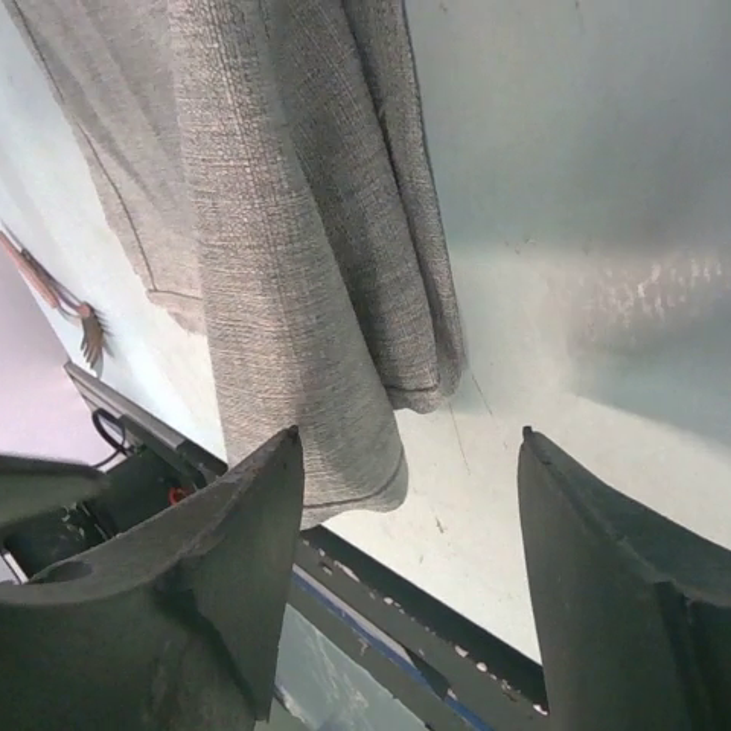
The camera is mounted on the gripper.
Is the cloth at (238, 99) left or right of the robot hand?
Left
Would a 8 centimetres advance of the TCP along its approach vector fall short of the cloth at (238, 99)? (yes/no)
No
